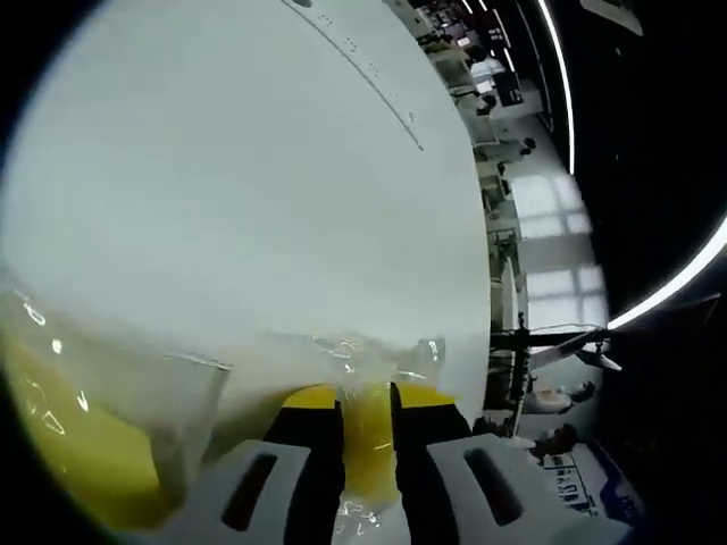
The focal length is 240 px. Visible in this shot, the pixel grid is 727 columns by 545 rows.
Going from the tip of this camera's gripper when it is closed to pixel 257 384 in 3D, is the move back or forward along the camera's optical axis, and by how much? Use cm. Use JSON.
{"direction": "back", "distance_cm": 3.5}

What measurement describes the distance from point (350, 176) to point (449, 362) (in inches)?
9.81

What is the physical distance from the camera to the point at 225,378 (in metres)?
0.078

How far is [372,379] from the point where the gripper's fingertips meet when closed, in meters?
0.037

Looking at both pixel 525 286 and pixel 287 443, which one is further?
pixel 525 286

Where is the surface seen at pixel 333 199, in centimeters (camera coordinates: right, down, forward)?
(-2.1, -4.5, 14.1)

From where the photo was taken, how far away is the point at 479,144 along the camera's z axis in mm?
2440

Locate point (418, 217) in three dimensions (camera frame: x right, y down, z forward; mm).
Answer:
(52, -57, 241)

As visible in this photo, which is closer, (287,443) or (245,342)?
(287,443)

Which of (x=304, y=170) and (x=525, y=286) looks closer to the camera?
(x=304, y=170)

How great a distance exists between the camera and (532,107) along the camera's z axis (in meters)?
3.915

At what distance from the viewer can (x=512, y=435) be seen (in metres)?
0.458

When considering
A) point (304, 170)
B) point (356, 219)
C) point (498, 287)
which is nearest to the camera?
point (304, 170)

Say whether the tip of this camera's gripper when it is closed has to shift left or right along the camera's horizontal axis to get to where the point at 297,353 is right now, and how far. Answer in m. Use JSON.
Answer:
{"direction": "left", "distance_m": 0.032}

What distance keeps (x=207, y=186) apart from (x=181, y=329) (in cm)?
5.8

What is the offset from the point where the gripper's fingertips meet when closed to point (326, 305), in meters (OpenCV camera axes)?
(-0.020, -0.032, 0.005)

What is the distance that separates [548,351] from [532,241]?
170.76 inches

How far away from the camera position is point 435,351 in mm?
247

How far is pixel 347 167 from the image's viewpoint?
0.507 ft

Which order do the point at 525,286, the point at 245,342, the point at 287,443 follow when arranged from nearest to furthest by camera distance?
the point at 287,443 < the point at 245,342 < the point at 525,286

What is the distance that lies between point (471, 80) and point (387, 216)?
267.7 centimetres

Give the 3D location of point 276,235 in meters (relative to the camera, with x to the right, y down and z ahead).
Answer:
(-0.043, -0.018, 0.107)

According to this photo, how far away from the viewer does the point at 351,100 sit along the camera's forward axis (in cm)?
16.7

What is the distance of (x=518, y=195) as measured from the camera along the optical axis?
4167 mm

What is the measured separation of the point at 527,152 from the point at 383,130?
137.11 inches

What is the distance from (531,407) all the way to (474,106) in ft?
10.549

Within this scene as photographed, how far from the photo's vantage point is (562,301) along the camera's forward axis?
3284mm
